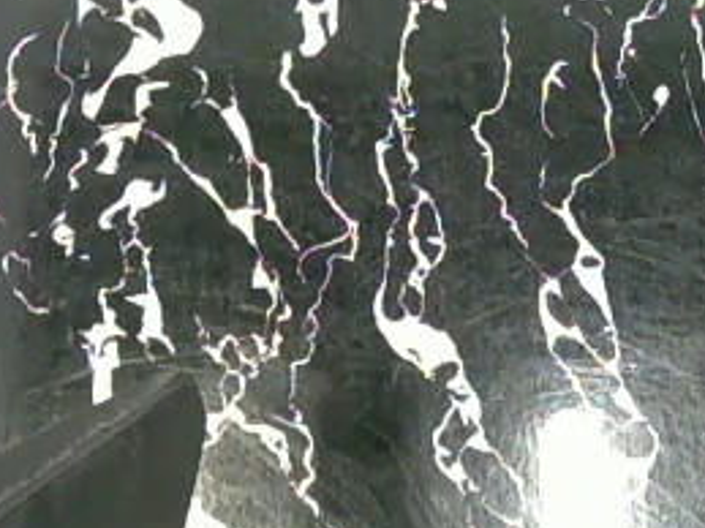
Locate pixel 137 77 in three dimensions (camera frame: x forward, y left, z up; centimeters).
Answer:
(36.4, 6.9, 6.1)

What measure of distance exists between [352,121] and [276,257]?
53 millimetres

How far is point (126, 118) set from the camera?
36.2 cm

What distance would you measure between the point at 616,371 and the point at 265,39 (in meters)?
0.16

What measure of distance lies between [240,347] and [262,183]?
0.05 m

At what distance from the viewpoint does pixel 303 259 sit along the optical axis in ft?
1.16

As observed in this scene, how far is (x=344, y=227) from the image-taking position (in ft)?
1.17

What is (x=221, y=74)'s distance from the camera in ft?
1.20

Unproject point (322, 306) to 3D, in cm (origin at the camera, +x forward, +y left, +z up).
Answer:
(35.2, 0.9, -1.4)

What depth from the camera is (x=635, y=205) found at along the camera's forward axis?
35.7 cm

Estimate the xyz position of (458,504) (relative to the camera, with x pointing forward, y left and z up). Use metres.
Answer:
(0.342, -0.035, -0.078)

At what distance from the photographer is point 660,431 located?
345 mm

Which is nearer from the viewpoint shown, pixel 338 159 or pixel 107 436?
pixel 107 436

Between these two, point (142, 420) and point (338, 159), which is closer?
point (142, 420)

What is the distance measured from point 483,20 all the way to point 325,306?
4.46 inches

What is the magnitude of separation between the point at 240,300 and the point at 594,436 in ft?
0.41

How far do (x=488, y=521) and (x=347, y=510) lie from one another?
4.6cm

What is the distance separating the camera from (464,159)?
36.0cm

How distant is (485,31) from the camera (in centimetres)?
36.7

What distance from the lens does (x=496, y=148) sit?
14.18 inches
